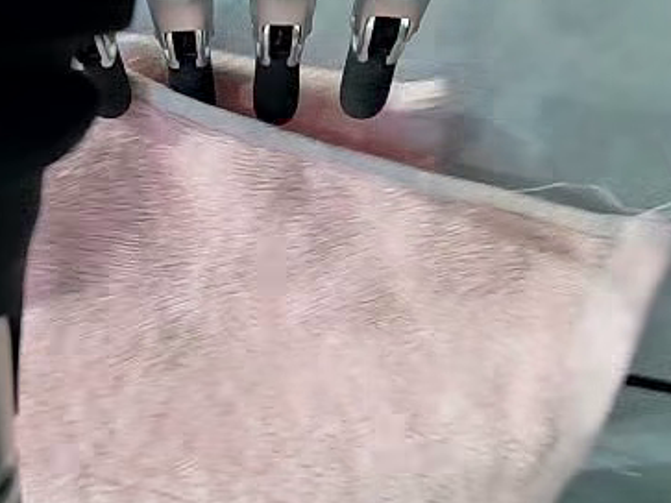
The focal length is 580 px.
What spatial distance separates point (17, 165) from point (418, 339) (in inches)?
7.83

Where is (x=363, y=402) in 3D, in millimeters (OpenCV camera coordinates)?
(10, 61, 246)

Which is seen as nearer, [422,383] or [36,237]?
[36,237]

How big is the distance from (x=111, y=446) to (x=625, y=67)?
0.815ft

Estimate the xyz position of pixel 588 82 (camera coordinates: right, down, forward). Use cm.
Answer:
(9.8, -6.8, 25.6)

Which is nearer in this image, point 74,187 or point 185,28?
point 185,28

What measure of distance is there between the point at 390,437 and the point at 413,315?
54 millimetres

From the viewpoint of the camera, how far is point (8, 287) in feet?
0.234

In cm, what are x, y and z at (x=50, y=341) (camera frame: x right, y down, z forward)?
(-10.1, 3.2, 19.6)

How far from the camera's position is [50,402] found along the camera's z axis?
0.203 meters

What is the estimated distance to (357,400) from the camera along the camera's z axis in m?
0.245

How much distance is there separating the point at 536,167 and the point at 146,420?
7.83 inches

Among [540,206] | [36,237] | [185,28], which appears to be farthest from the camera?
[540,206]

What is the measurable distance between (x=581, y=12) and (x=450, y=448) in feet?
0.585

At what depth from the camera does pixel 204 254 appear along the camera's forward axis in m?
0.203

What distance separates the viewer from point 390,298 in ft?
0.767

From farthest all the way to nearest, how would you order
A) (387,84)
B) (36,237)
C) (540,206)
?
(540,206), (36,237), (387,84)

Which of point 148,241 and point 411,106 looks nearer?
point 148,241

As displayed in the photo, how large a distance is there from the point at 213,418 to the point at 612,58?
20.9cm

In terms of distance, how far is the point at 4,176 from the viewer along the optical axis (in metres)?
0.062

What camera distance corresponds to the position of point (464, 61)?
9.36 inches

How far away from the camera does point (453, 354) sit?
0.251 metres

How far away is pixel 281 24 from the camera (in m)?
0.135
